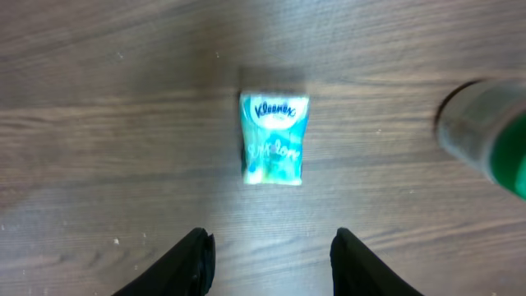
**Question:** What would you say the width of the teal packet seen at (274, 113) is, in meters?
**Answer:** 0.04 meters

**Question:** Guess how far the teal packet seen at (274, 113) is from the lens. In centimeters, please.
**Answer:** 19 centimeters

